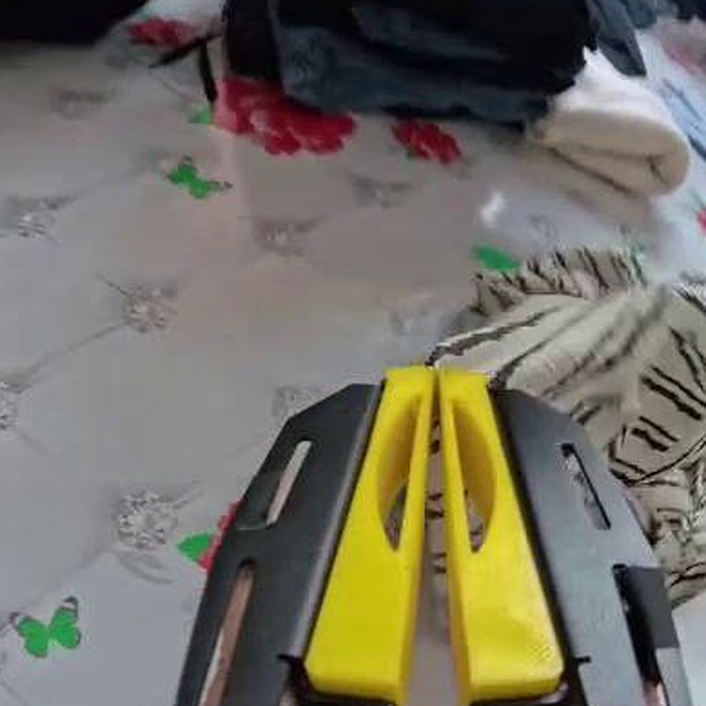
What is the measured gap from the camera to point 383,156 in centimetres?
51.4

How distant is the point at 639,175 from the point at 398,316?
0.50 m

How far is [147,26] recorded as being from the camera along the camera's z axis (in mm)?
515

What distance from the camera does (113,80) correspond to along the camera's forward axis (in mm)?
452

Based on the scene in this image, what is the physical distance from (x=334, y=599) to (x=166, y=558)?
241 mm

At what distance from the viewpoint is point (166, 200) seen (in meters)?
0.40

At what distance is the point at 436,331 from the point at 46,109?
0.41 meters

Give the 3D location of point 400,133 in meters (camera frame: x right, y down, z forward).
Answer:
(0.047, -0.248, 0.548)

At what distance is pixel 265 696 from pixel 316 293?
0.35 metres

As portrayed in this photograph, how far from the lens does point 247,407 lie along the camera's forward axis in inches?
13.16

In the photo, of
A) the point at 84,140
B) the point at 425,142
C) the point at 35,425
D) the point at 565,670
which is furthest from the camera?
the point at 425,142

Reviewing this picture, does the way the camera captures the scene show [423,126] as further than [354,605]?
Yes

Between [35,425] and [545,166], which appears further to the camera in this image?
[545,166]

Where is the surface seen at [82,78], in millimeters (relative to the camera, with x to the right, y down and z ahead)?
(-280, -269, 440)

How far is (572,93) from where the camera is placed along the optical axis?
0.60 m

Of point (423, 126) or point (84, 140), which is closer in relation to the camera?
point (84, 140)

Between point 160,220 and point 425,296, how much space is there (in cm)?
22.6

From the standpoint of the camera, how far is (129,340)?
33.1 cm

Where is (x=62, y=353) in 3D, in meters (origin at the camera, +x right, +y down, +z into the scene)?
(-0.191, -0.001, 0.311)

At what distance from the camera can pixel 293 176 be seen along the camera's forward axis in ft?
1.50

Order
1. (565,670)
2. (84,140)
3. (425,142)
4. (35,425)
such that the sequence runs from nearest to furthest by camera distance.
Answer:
(565,670) < (35,425) < (84,140) < (425,142)

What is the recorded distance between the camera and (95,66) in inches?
17.92
